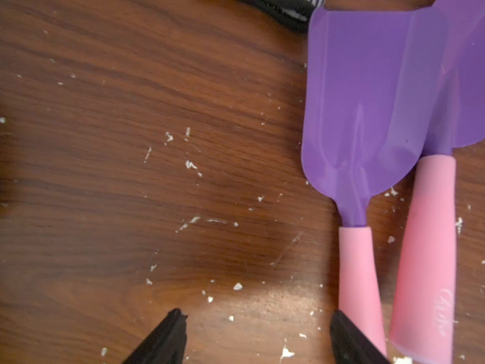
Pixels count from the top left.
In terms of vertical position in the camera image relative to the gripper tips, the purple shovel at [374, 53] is further up.
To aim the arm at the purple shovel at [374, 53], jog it 62mm right and 102mm up.
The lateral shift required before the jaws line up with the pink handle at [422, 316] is 83mm right.
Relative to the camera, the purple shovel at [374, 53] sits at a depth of 105mm.
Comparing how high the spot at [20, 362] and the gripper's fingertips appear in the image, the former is lower.
